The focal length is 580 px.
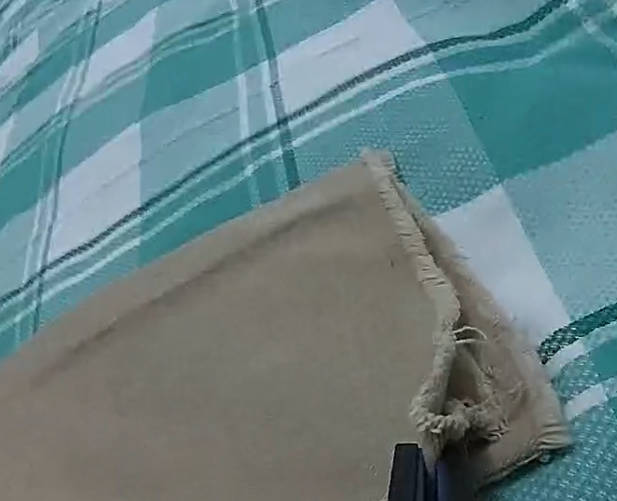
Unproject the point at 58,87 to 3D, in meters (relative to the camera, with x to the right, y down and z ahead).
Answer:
(-0.231, -0.150, 0.476)

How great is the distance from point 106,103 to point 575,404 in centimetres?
37.8

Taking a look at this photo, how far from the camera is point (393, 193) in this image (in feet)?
0.620

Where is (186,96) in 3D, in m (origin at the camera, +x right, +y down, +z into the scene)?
(-0.077, -0.095, 0.343)

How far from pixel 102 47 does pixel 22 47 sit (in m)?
0.249

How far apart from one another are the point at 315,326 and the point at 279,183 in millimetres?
94

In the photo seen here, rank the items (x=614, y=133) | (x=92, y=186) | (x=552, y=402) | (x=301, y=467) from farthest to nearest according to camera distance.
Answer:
1. (x=92, y=186)
2. (x=614, y=133)
3. (x=301, y=467)
4. (x=552, y=402)

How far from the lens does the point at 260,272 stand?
19.8 cm

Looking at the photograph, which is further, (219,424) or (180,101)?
(180,101)

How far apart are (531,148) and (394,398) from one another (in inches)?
4.25

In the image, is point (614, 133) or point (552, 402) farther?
point (614, 133)

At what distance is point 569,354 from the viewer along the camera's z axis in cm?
13.2

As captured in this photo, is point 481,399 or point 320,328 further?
point 320,328

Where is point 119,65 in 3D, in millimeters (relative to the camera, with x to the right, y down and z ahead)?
(-154, -146, 426)

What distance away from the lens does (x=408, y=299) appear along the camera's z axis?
6.37 inches

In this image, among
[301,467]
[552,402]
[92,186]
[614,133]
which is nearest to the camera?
[552,402]

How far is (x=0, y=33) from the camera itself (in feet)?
2.570

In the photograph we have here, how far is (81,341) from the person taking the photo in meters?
0.232

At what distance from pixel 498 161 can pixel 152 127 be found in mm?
222

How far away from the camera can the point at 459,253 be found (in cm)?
17.8

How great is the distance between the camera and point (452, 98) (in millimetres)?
233

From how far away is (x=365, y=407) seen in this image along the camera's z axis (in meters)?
0.151

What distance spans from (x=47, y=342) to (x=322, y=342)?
0.148 meters
